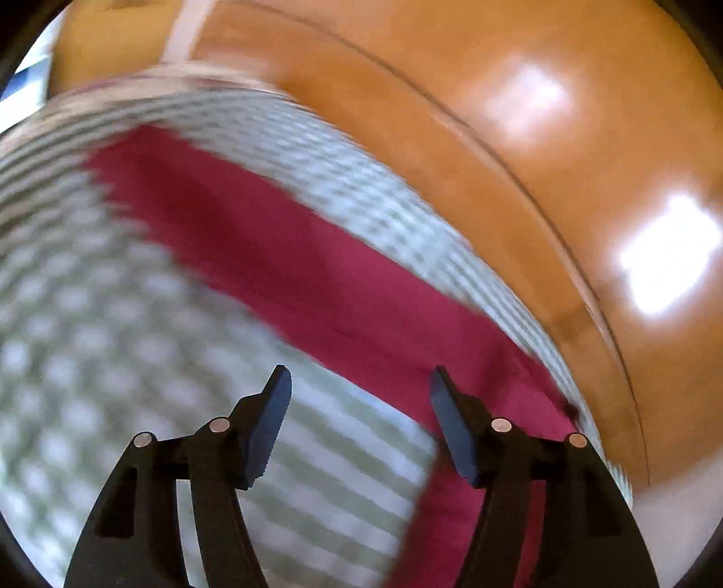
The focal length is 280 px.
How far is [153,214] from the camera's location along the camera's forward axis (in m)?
0.173

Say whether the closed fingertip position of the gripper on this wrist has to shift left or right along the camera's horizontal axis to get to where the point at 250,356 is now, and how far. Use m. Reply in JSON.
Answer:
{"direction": "left", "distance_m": 0.077}

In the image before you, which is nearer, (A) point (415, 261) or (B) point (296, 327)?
(B) point (296, 327)

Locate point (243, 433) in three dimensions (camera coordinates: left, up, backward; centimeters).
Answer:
(3.5, -3.8, -7.0)

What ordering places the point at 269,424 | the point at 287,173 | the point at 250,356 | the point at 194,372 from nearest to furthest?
1. the point at 269,424
2. the point at 194,372
3. the point at 250,356
4. the point at 287,173

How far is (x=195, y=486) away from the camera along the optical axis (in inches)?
1.89

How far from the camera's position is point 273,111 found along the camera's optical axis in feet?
1.111

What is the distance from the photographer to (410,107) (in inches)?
14.86

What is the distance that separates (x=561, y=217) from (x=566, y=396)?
34.6 cm

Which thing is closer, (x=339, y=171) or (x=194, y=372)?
(x=194, y=372)

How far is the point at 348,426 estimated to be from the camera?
0.193 meters

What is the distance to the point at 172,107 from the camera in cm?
22.7

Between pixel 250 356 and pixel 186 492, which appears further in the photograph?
pixel 250 356

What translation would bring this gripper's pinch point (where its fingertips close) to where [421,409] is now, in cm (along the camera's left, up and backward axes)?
(-5.0, -5.6, -9.1)

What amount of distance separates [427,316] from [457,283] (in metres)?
0.137

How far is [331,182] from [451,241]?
0.205m

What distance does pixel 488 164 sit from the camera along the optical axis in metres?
0.376

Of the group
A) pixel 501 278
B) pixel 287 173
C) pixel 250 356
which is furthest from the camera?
pixel 501 278

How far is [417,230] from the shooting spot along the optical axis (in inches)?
14.67

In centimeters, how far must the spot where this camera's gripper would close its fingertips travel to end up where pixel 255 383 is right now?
8.5

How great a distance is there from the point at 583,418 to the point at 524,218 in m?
0.464

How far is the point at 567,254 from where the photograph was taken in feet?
1.239

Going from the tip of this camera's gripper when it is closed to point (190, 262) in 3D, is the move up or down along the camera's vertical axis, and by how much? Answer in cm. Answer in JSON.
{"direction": "up", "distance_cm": 6.6}

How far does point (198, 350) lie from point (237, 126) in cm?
29.2

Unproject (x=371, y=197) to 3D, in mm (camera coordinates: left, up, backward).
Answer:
(-11, 141, -354)

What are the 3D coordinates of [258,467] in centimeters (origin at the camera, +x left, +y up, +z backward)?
(3.2, -5.0, -7.0)

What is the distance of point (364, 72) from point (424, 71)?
110 mm
